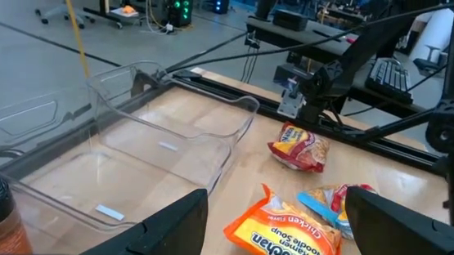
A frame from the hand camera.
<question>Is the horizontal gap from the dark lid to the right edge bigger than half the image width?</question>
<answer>Yes</answer>
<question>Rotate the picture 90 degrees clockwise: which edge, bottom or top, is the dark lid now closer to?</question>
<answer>Top</answer>
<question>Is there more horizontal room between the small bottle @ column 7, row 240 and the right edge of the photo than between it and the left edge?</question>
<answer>Yes</answer>
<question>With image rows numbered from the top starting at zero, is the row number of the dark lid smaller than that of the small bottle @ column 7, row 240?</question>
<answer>Yes</answer>
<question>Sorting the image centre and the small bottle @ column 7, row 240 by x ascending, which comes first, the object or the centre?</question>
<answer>The object</answer>
